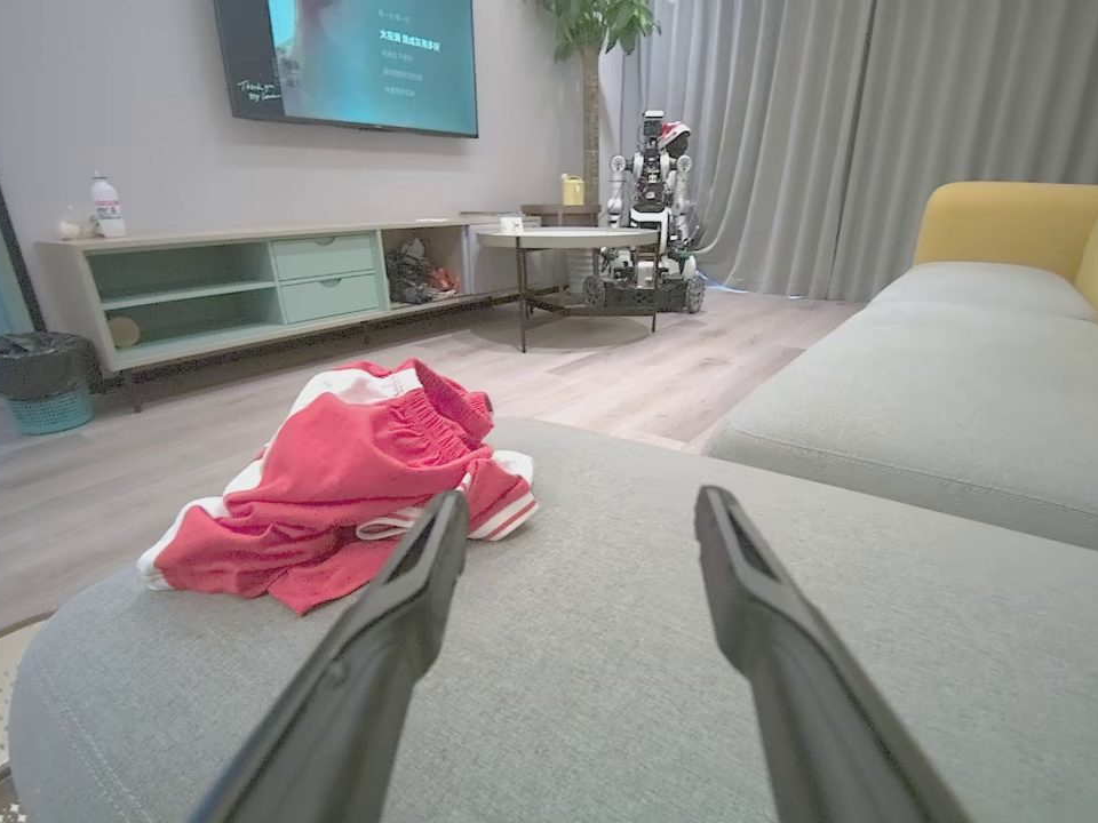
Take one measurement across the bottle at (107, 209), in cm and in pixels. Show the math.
Physical size ≈ 20.4 cm
Edges: (100, 174), (113, 237)
Size in pixels = √((113 - 100)² + (237 - 174)²) = 64 px
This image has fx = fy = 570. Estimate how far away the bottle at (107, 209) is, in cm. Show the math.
Distance from the camera = focal length × physical size / size in pixels = 570 × 20.4 / 64 = 181.7 cm
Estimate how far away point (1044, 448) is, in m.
0.60
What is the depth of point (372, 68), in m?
2.36
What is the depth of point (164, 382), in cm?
211.3
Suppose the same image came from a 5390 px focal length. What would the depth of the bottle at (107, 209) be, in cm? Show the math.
Distance from the camera = focal length × physical size / size in pixels = 5390 × 20.4 / 64 = 1718.1 cm
